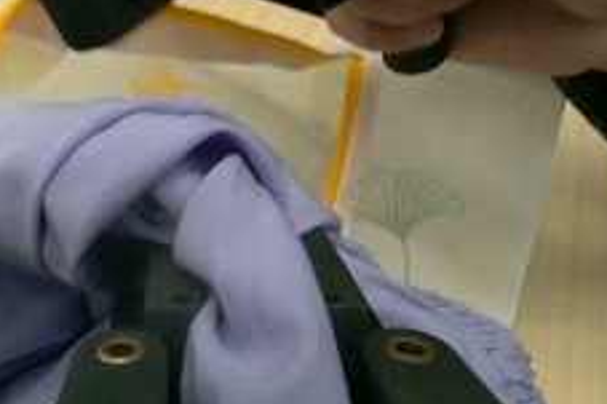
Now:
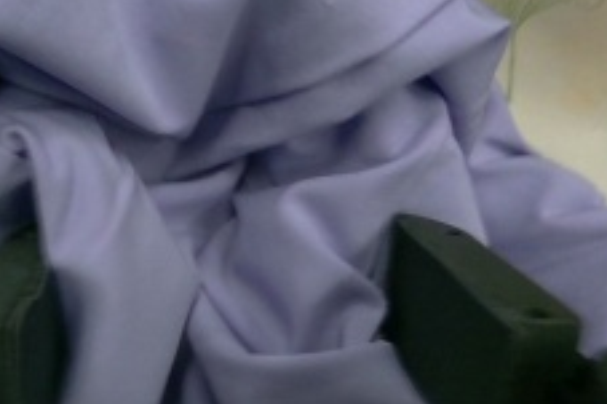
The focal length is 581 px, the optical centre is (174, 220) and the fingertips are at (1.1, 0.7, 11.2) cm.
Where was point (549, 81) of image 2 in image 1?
[439, 275]
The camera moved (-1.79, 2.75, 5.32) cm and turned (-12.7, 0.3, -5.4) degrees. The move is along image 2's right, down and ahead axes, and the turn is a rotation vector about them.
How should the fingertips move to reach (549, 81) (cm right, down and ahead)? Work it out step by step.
Same point in image 1: (439, 275)
Lens distortion: small
With the camera's turn undone = (439, 275) rotated by (12.7, -0.3, 5.4) degrees = (435, 170)
Shift in x = 435 - 549 = -114 px
Pixels from centre = 435 - 174 = 261 px
Depth = (focal length · move right - pixels from centre · move ahead) / shift = (581 · (-1.79) - 261 · 5.32) / (-114) = (-1039.99 - 1388.52) / (-114) = -2428.51 / (-114) = 21.3 cm
Right of the camera ≈ 13.9 cm
Down from the camera ≈ -5.2 cm
Offset = (right, down, depth) - fingertips = (13.9, -5.2, 21.3) - (1.1, 0.7, 11.2) = (12.8, -5.9, 10.1) cm
Between the fingers? no
